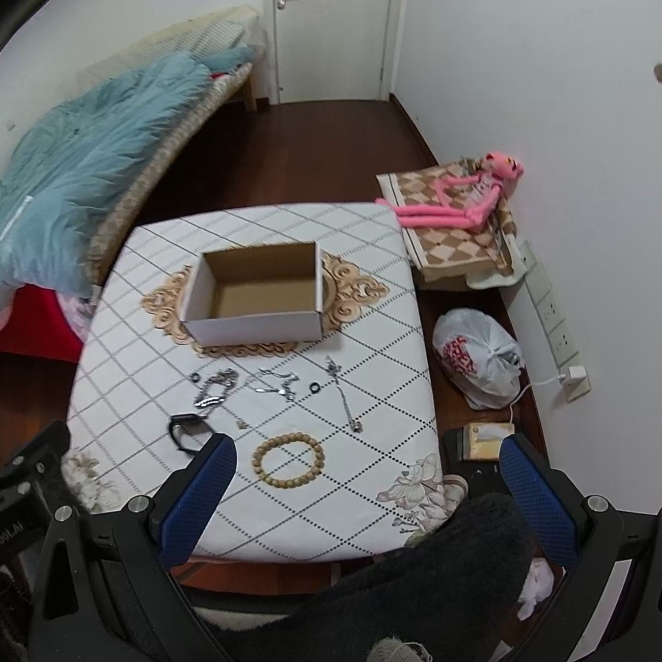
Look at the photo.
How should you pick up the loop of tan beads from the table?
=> Grip a few beads gently at one side of the loop and lift slowly so the string isn't strained.
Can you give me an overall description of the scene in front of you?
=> A table with a white, diamond-patterned cloth stands in a bedroom, with an open box and several pieces of jewelry and small accessories on it. A bed with a light blue cover is on the left, and a long-limbed pink plush toy lies on a checked cloth on the right. A white door is at the far end of the dark-floored room.
Determine the physical width of the tied plastic bag near 479,362. Answer in millimeters. No need to be exact. Number only.
=> 199
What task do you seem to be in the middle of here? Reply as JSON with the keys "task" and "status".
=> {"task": "probably sorting small accessories on the table, perhaps into the open box", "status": "the accessories are still lying on the tablecloth"}
